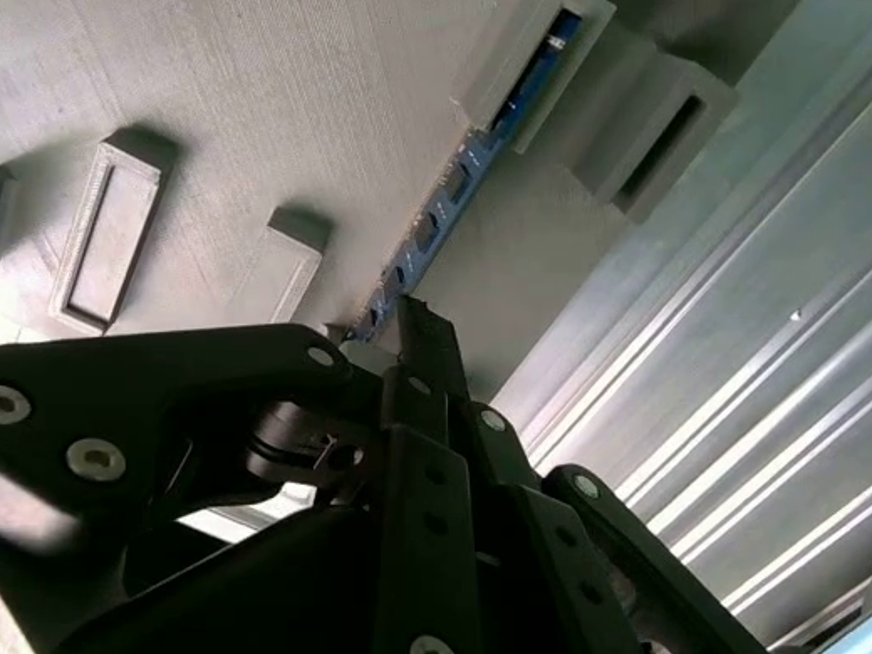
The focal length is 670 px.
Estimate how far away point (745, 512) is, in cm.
25.1
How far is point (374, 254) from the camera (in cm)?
19.5
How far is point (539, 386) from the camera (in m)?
0.224
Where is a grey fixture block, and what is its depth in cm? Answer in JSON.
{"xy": [134, 160], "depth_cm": 17.1}
